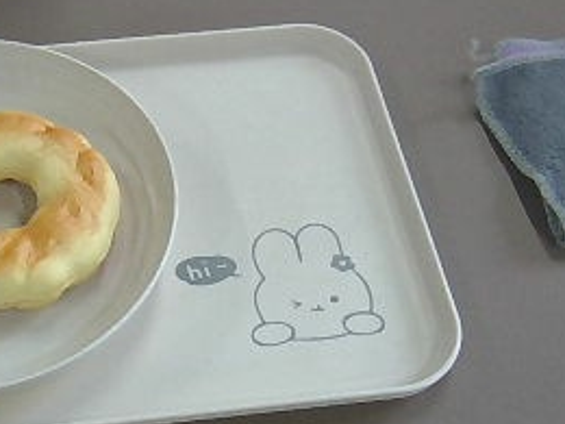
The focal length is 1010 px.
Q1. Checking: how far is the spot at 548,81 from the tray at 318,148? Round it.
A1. approximately 13 cm

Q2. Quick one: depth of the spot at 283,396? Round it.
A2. approximately 43 cm

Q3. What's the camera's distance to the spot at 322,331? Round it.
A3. approximately 45 cm

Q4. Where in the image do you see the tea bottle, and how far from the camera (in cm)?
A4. This photo doesn't show any tea bottle.

